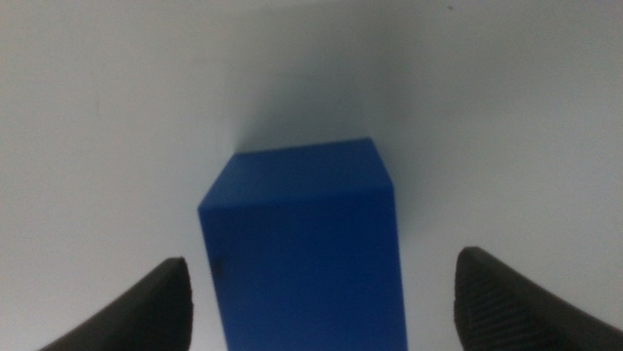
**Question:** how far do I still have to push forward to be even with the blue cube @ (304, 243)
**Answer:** The blue cube @ (304, 243): 6 millimeters.

